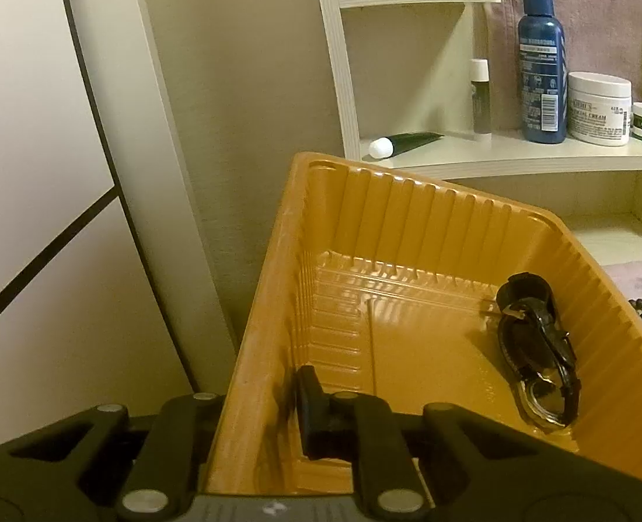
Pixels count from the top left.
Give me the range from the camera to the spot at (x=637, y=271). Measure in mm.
328 mm.
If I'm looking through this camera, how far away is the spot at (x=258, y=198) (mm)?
448 mm.
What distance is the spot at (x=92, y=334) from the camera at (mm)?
338 mm.
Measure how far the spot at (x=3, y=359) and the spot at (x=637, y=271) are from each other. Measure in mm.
521 mm.
